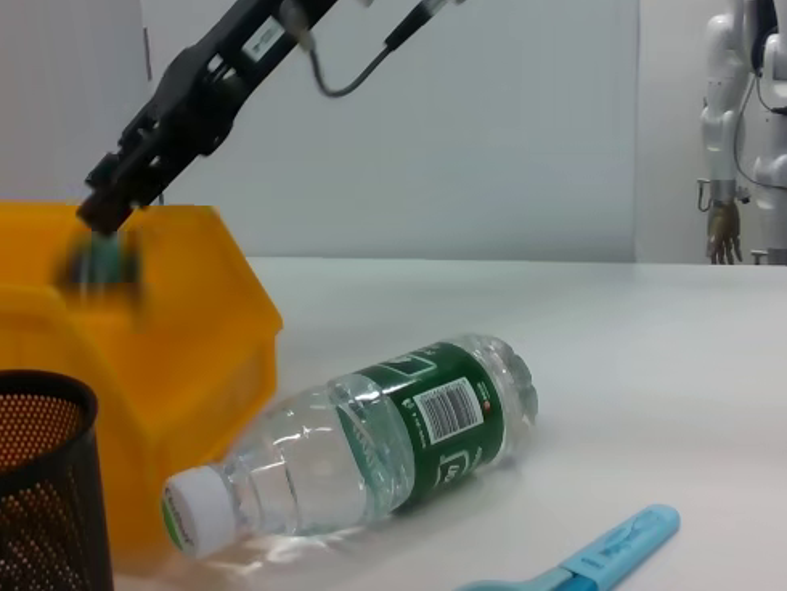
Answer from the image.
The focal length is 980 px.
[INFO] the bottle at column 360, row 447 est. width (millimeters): 58
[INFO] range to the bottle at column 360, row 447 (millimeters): 401
